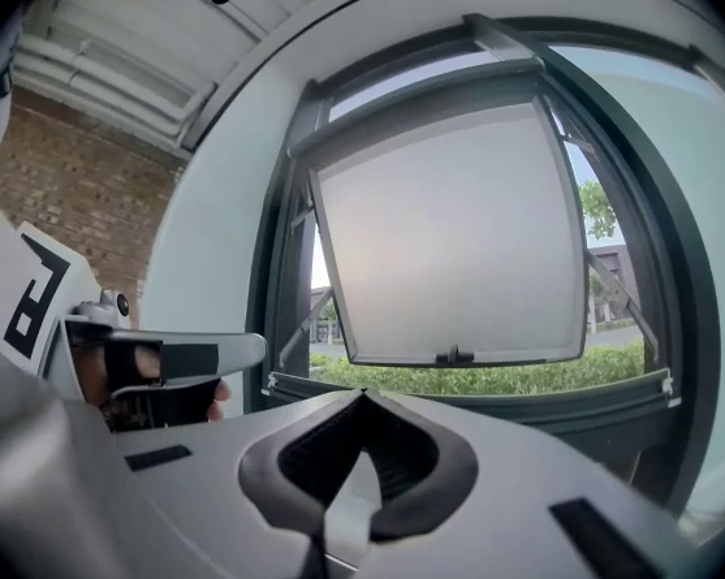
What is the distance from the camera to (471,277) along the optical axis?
1.680ft

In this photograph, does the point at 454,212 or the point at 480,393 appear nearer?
the point at 454,212

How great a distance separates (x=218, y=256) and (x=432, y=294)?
1.972 ft

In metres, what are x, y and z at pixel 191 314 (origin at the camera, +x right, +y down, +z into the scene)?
(-0.380, 0.054, 0.359)

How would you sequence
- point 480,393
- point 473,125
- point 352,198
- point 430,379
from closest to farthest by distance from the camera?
point 473,125, point 352,198, point 480,393, point 430,379

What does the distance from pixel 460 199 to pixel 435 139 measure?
201 millimetres

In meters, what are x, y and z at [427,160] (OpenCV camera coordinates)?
(0.190, -0.382, 0.504)

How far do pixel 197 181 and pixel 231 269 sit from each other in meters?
0.251

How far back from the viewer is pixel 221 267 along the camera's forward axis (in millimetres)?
435

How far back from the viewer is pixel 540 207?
0.387m

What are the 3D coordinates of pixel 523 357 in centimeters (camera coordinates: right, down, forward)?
(46.8, 19.7, 45.5)

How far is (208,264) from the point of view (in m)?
0.406

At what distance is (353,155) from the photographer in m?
0.601

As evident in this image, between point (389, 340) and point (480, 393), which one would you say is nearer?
point (389, 340)

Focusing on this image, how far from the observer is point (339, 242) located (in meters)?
0.691

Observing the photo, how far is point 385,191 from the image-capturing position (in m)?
0.580

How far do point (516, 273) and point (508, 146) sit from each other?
358 mm

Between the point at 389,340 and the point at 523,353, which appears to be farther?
the point at 389,340

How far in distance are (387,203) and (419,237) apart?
0.150 m

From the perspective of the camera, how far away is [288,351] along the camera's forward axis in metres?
0.511

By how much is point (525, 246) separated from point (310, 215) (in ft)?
2.227

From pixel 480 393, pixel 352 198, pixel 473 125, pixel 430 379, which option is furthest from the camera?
pixel 430 379

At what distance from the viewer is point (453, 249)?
0.522 meters
